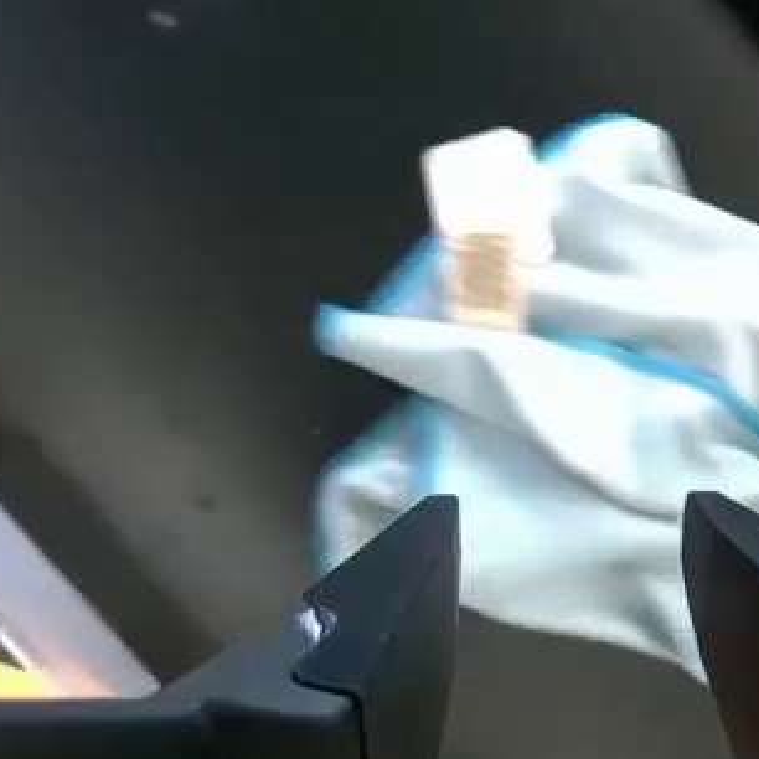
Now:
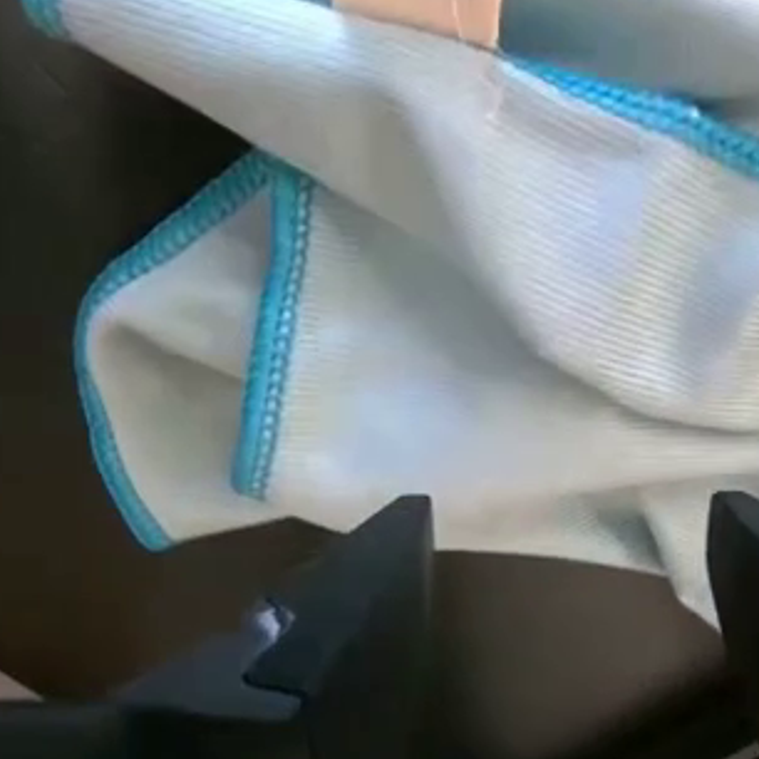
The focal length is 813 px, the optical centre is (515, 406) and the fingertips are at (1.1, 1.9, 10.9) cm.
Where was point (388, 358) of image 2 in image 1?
[484, 488]
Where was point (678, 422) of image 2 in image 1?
[643, 510]
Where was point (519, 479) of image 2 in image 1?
[560, 551]
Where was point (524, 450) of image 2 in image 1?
[562, 535]
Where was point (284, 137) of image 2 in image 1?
[434, 377]
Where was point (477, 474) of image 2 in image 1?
[537, 555]
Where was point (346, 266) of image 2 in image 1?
[458, 444]
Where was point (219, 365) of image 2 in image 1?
[392, 508]
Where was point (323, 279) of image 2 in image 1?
[449, 451]
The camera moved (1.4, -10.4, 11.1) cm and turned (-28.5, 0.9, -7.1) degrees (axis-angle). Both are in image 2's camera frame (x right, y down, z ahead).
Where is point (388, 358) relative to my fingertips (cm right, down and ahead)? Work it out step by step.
Match in image 1: (484, 488)
Lens distortion: small
Corrected for the turn = (484, 488) rotated by (28.5, -0.9, 7.1) degrees = (484, 60)
Shift in y = 60 - 358 = -298 px
Pixels from centre = 60 - 406 = -346 px
Depth = (focal length · move down - pixels from centre · move ahead) / shift = (813 · (-10.4) - (-346) · 11.1) / (-298) = (-8455.2 - (-3840.6)) / (-298) = -4614.6 / (-298) = 15.5 cm
Right of the camera = (x - centre x) · depth / focal length = (388 - 515) · 15.5 / 813 = -2.4 cm
Down from the camera = (y - centre y) · depth / focal length = (358 - 406) · 15.5 / 813 = -0.9 cm
From the fingertips = (right, down, depth) - fingertips = (-2.4, -0.9, 15.5) - (1.1, 1.9, 10.9) = (-3.5, -2.8, 4.6) cm
Between the fingers? no
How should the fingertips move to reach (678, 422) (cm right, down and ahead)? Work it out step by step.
Match in image 1: (643, 510)
Lens distortion: small
Corrected for the turn = (643, 510) rotated by (28.5, -0.9, 7.1) degrees = (649, 108)
Shift in y = 108 - 422 = -314 px
Pixels from centre = 108 - 406 = -298 px
Depth = (focal length · move down - pixels from centre · move ahead) / shift = (813 · (-10.4) - (-298) · 11.1) / (-314) = (-8455.2 - (-3307.8)) / (-314) = -5147.4 / (-314) = 16.4 cm
Right of the camera = (x - centre x) · depth / focal length = (678 - 515) · 16.4 / 813 = 3.3 cm
Down from the camera = (y - centre y) · depth / focal length = (422 - 406) · 16.4 / 813 = 0.3 cm
From the fingertips = (right, down, depth) - fingertips = (3.3, 0.3, 16.4) - (1.1, 1.9, 10.9) = (2.2, -1.6, 5.5) cm
Between the fingers? no
